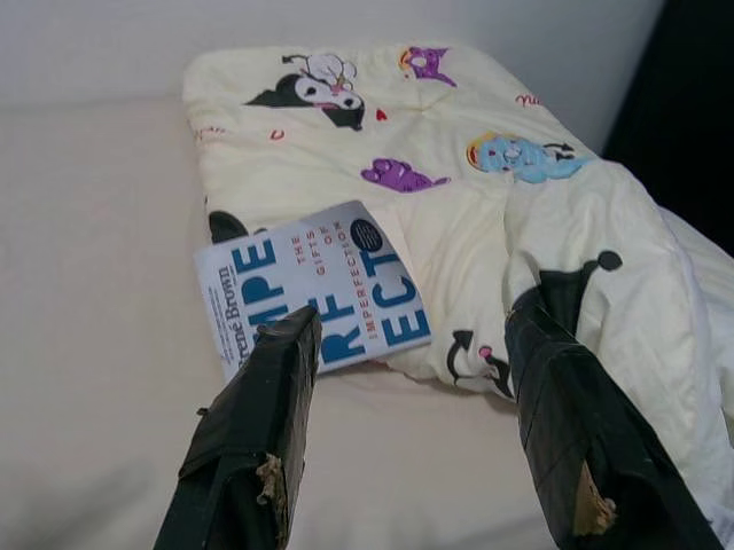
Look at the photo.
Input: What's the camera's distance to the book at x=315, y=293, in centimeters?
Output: Around 43.1 centimeters.
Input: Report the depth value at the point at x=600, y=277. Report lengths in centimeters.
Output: Somewhere near 35.9 centimeters.
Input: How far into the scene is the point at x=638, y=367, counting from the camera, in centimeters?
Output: Around 33.1 centimeters.
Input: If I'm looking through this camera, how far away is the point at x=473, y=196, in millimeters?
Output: About 497 millimeters.
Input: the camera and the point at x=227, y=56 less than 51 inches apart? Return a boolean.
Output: True
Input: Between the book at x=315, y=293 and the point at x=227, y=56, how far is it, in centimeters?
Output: About 58.1 centimeters apart.
